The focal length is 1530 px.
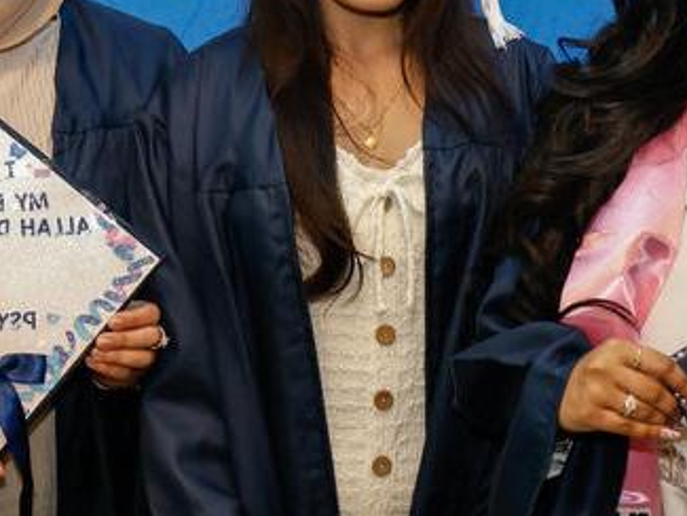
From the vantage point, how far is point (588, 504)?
2.08 m

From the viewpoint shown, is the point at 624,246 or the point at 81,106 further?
the point at 81,106

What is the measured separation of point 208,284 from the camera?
7.37 ft

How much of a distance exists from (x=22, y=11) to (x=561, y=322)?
994mm

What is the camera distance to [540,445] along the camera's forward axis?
6.61ft

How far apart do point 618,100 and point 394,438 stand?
60cm

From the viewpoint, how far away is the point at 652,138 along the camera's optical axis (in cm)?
215

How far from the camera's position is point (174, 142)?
2298 mm

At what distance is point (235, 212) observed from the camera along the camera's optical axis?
7.32ft

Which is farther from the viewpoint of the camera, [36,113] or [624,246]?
[36,113]

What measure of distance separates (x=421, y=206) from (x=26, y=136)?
2.05 feet

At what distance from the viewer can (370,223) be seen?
7.33 feet

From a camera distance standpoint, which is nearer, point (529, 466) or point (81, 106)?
point (529, 466)

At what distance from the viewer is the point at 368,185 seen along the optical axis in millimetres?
2249

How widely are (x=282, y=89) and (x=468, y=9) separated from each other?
35 cm

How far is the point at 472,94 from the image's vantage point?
7.58ft

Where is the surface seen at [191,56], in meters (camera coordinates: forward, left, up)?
(2.40, 0.24, 0.32)

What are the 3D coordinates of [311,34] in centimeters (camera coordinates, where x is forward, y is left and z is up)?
(234, 5, 34)

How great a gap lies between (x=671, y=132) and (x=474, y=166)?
29 centimetres

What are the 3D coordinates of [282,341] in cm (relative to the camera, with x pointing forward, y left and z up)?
(222, 9, -12)
